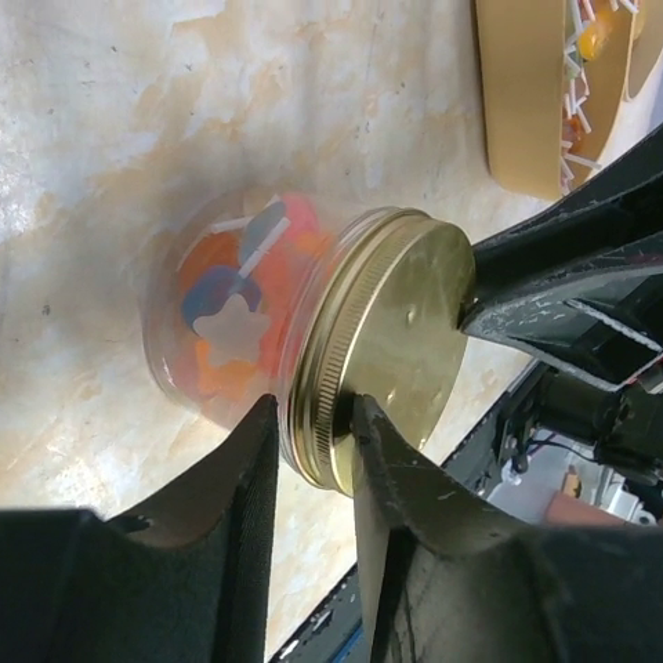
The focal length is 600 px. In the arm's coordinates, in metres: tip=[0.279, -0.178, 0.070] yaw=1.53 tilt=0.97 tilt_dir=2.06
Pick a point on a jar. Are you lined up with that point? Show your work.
Jar: pixel (311, 289)
Spot straight below the gripper: (314, 409)
Gap right in the picture ≈ 0.008 m
Gap up in the picture ≈ 0.028 m
Picture right, in the arm's axes = (cos(yaw), sin(yaw)) = (cos(1.53), sin(1.53)) = (0.041, 0.999)
Picture up, in the arm's axes = (-sin(yaw), cos(yaw)) = (-0.999, 0.041)
Move = gap right · picture right + gap up · picture up = 0.008 · (0.041, 0.999) + 0.028 · (-0.999, 0.041) = (-0.028, 0.009) m
Goal = tip + move = (0.279, -0.178) + (-0.028, 0.009) = (0.251, -0.169) m
Length of the move = √((-0.028)² + 0.009²) = 0.029 m
Lined up (within 0.02 m)? 0.029 ≥ 0.02, so no
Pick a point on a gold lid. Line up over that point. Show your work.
Gold lid: pixel (384, 341)
Spot straight below the gripper: (314, 409)
Gap right in the picture ≈ 0.020 m
Gap up in the picture ≈ 0.013 m
Picture right, in the arm's axes = (cos(yaw), sin(yaw)) = (cos(1.53), sin(1.53)) = (0.041, 0.999)
Picture up, in the arm's axes = (-sin(yaw), cos(yaw)) = (-0.999, 0.041)
Move = gap right · picture right + gap up · picture up = 0.020 · (0.041, 0.999) + 0.013 · (-0.999, 0.041) = (-0.012, 0.021) m
Goal = tip + move = (0.279, -0.178) + (-0.012, 0.021) = (0.267, -0.157) m
Length of the move = √((-0.012)² + 0.021²) = 0.024 m
Lined up before the move (within 0.02 m)? 0.024 ≥ 0.02, so no
